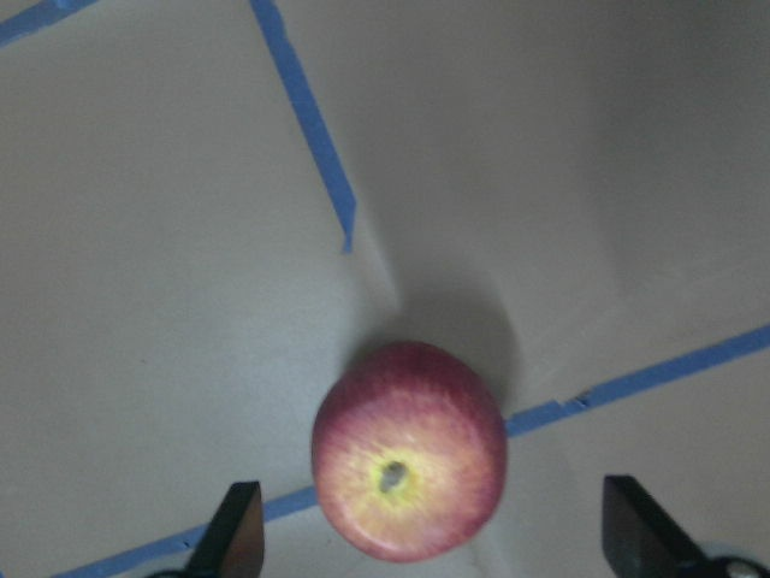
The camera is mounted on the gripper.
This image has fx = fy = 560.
(1) How far am I from the red apple seen at [410, 452], measured at the fingertips in m? Roughly is fine.
Solution: 0.03 meters.
